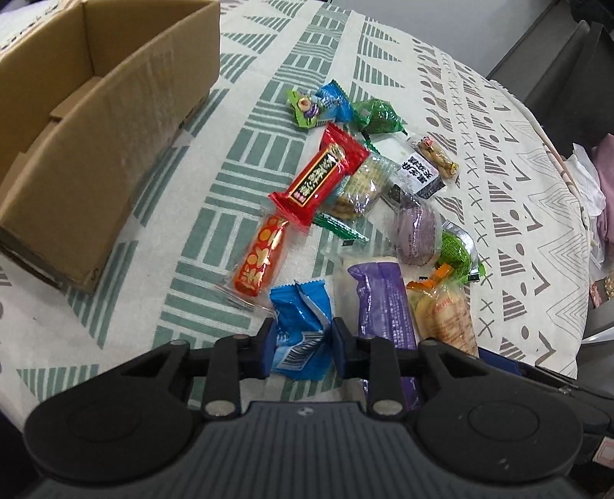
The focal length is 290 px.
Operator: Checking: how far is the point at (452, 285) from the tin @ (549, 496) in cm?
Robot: tin not visible
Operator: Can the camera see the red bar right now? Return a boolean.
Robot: true
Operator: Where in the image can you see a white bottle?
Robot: not in this picture
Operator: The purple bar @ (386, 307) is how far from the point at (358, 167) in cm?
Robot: 8.8
